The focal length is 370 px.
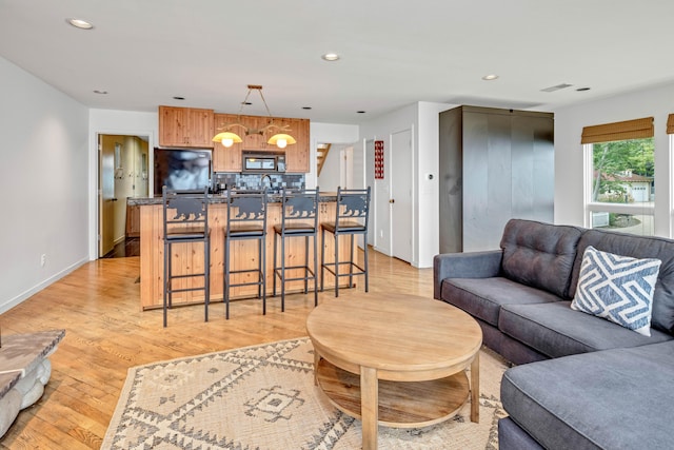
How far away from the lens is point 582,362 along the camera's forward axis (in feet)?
4.87

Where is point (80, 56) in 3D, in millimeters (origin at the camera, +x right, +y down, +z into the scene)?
(-2373, -1559, 3395)

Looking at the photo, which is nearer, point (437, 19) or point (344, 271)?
point (437, 19)

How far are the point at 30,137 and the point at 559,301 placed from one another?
5.11m

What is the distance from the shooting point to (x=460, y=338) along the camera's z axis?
172 cm

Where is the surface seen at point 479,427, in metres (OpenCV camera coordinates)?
(0.68, 0.97, 1.75)

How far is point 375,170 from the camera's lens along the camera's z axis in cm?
657

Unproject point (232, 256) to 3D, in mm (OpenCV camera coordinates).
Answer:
(-1058, 319, 3703)

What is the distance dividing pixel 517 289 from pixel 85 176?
236 inches

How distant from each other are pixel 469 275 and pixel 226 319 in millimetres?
2103

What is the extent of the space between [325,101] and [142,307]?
3.51 meters

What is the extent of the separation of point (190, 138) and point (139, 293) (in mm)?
2661

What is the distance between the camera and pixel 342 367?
1.58 m

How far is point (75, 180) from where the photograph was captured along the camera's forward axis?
5133 mm

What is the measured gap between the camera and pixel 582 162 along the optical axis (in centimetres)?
571

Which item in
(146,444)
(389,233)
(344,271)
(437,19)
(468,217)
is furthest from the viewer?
(389,233)

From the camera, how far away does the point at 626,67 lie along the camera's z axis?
389 cm

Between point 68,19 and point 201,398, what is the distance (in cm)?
278

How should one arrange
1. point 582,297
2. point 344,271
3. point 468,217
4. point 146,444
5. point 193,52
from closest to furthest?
point 146,444 < point 582,297 < point 193,52 < point 344,271 < point 468,217

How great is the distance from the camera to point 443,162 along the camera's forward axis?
5.36 m

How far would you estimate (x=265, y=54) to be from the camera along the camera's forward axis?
3.34 metres

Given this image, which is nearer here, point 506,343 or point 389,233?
point 506,343

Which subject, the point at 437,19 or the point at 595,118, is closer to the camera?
the point at 437,19
